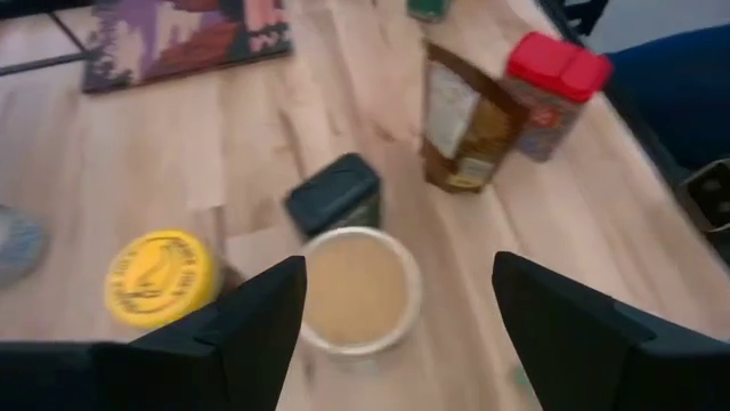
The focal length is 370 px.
### left/right + up/down from the gripper's centerline to the yellow-lidded jar near 163,277
(in centimetres)
Left by 10.3 centimeters, down by 3.1 centimeters

### Compute the distance along the gripper's forward axis from the finger tips to the yellow-lidded jar near 163,277. (in centimetres)
Around 5.0 centimeters

